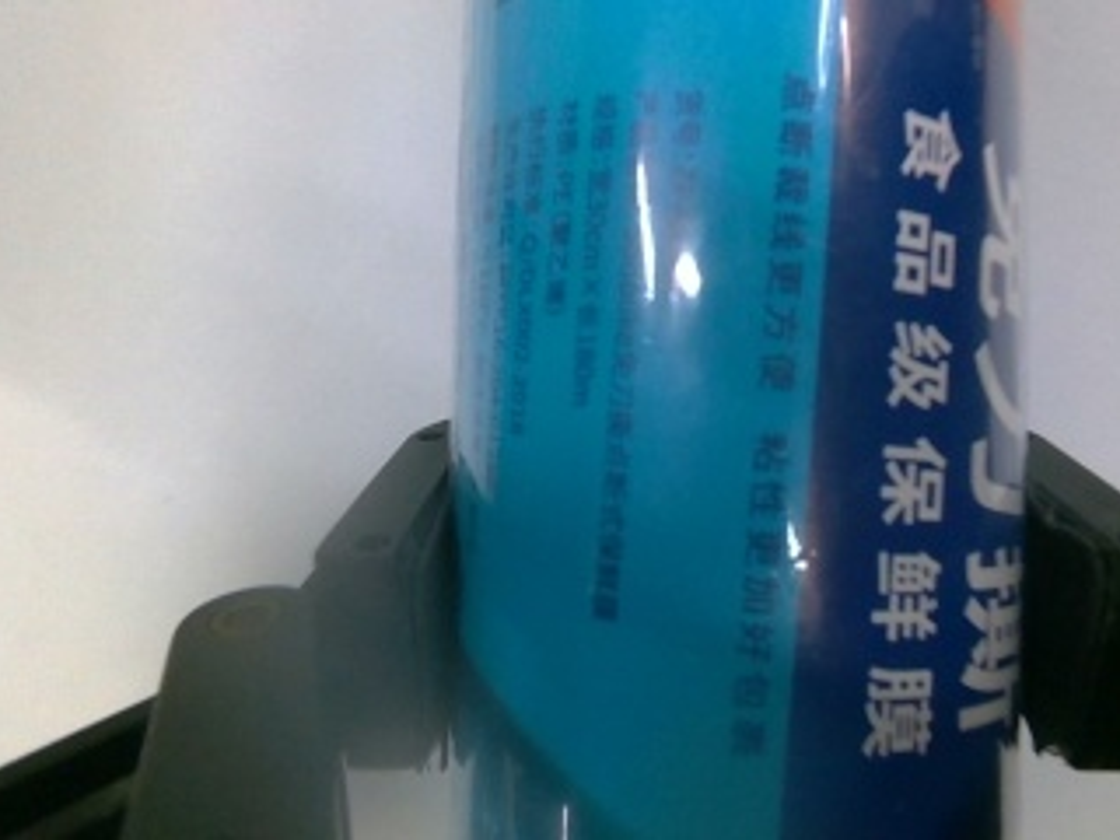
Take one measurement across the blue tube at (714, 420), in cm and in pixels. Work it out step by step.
True size ≈ 5.5 cm
Edge pixels: (456, 420), (1020, 420)
Size in pixels = 1020 − 456 = 564 px
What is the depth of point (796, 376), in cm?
6.3
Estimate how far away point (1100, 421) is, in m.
0.16
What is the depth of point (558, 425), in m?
0.07
